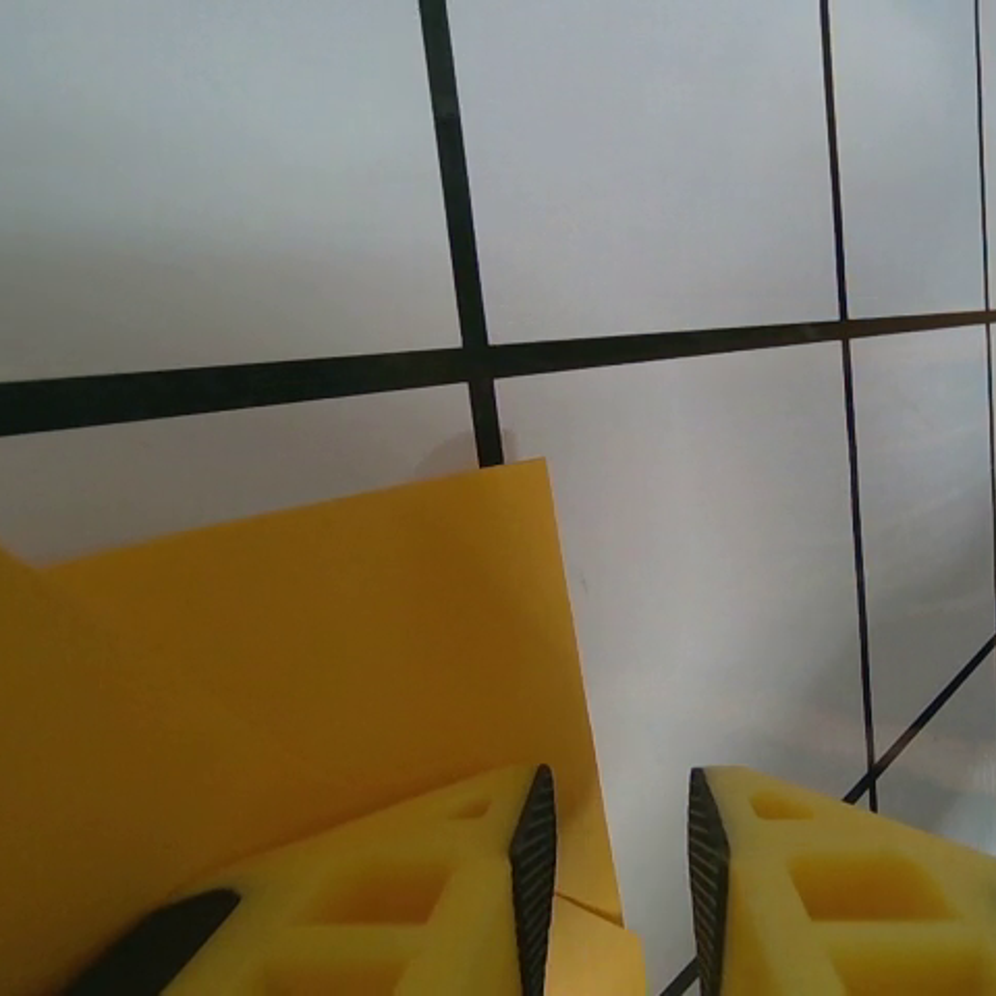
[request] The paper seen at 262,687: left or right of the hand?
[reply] left
